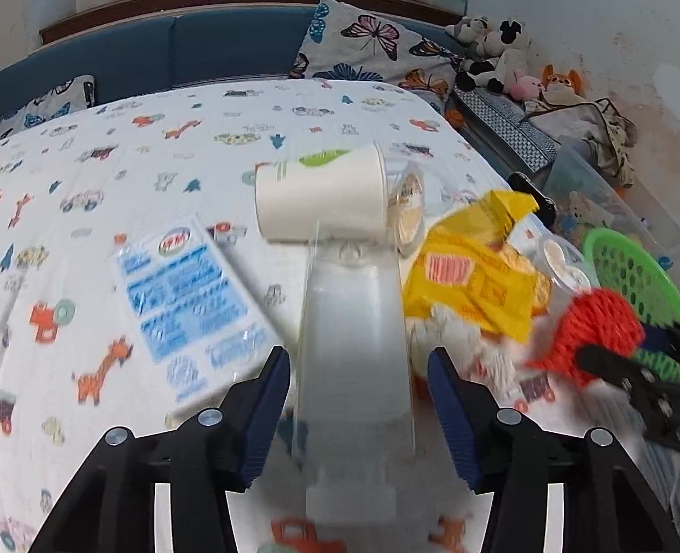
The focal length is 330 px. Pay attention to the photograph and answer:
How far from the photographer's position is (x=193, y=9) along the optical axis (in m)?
0.837

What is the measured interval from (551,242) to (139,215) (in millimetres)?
345

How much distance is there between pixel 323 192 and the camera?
0.654 ft

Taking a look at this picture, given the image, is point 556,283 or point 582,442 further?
point 556,283

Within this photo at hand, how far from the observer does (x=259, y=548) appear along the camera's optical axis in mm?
117

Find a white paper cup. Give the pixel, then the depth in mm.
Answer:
(322, 197), 200 mm

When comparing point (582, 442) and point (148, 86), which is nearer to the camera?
point (582, 442)

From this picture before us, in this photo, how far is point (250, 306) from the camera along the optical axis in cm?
15.6

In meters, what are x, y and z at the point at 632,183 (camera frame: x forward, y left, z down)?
(0.668, -0.868, -0.274)

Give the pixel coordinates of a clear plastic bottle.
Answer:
(355, 362)

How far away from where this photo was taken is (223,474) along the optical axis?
64 millimetres

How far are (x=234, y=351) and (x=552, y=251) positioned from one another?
0.247 metres

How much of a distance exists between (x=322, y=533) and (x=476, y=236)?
0.677 feet

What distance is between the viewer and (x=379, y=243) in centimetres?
22.7

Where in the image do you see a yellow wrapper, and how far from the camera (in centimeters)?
(469, 277), 19.6 centimeters

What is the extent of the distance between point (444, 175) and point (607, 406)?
10.99 inches

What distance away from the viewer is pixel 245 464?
0.069 metres

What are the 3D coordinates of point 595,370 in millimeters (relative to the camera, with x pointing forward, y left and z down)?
(140, -143, 54)

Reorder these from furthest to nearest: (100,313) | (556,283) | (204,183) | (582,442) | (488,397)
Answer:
(204,183), (556,283), (100,313), (488,397), (582,442)

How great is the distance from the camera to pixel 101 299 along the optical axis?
18.5cm

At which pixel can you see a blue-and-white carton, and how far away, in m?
(184,292), 0.154 m

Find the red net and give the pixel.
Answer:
(593, 329)
